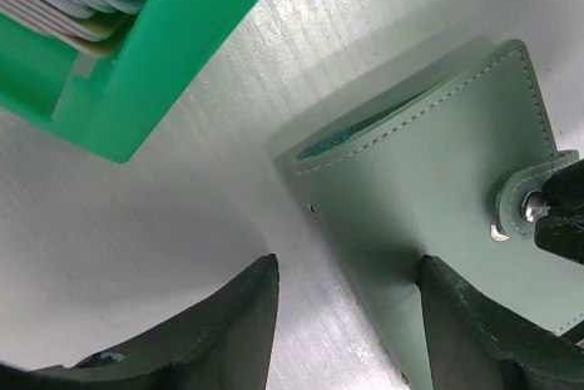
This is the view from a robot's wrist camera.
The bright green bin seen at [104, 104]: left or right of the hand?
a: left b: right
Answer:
a: left
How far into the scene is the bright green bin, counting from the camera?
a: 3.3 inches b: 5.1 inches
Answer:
a: 3.3 inches
